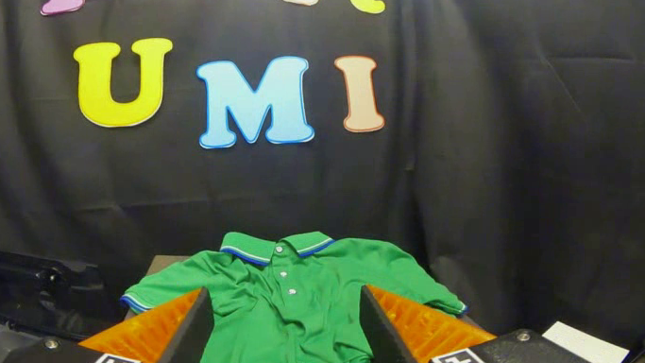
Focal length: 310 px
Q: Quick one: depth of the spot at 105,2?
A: 25.4 inches
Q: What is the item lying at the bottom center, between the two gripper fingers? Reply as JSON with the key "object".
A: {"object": "polo shirt"}
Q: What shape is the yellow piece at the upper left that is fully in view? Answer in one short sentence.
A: It is shaped like the letter U.
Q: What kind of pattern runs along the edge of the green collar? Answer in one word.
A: Stripes
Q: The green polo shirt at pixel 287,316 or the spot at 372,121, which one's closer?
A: the green polo shirt at pixel 287,316
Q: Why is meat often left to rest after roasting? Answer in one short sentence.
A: Resting helps the meat keep its juices when it is cut.
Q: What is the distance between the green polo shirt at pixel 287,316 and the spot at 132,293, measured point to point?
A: 7.4 inches
